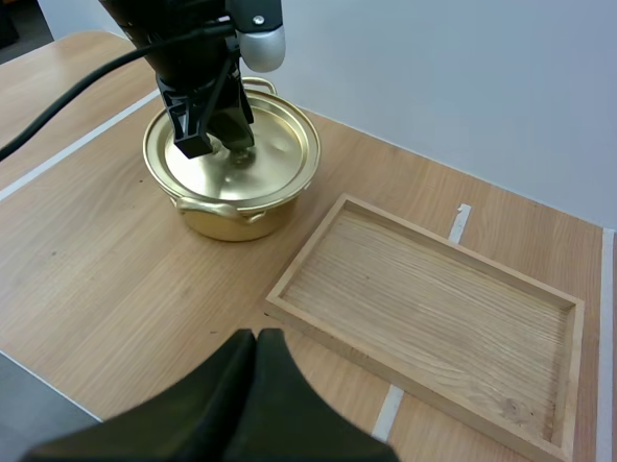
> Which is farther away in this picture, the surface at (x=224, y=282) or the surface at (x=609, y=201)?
the surface at (x=609, y=201)
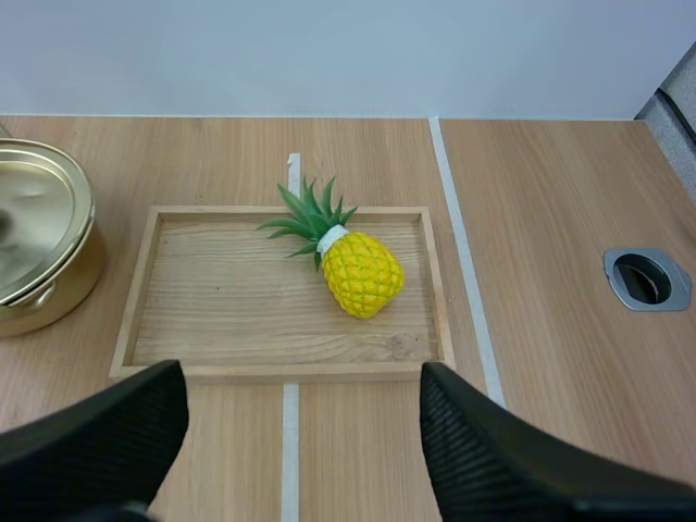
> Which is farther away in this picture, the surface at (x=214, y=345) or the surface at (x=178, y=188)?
the surface at (x=178, y=188)
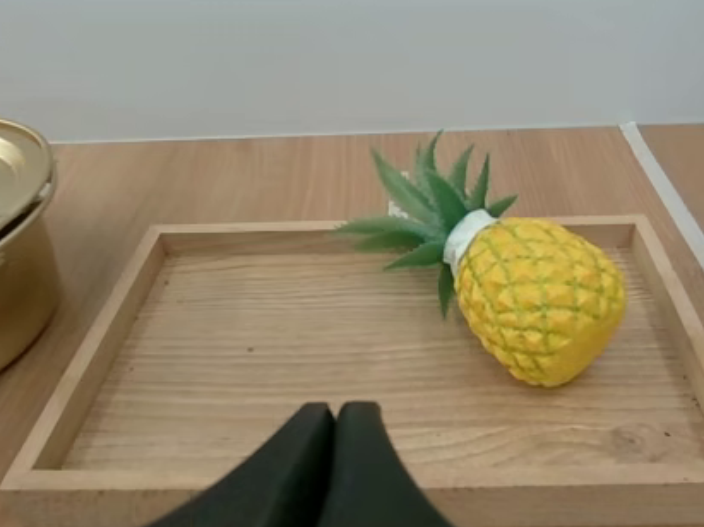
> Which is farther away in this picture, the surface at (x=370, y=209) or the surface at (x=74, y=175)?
the surface at (x=74, y=175)
